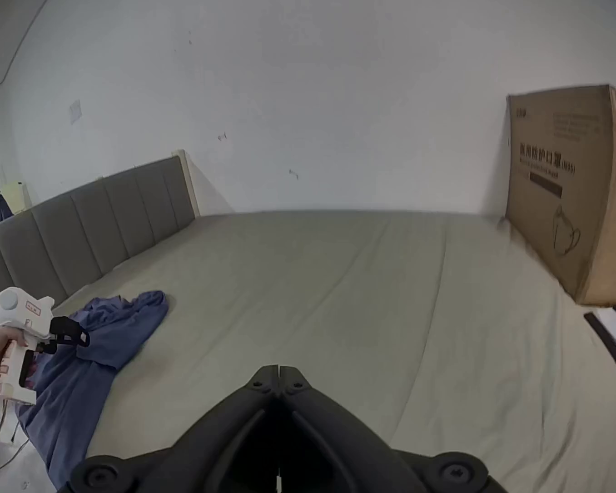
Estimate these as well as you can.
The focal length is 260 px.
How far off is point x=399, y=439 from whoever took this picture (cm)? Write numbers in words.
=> Twenty-five centimetres.
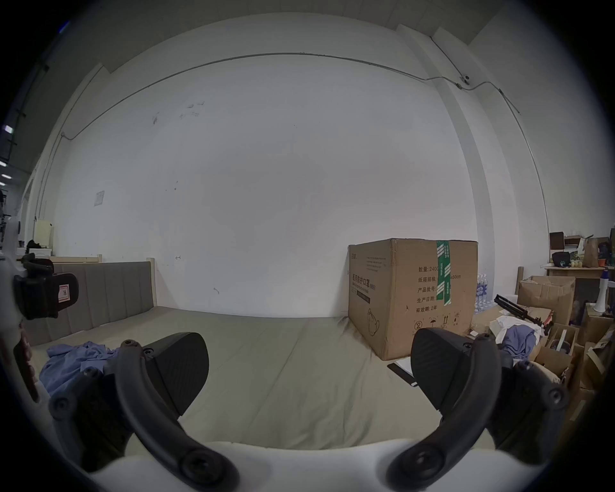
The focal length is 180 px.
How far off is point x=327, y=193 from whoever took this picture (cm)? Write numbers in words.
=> One hundred twenty-five centimetres.
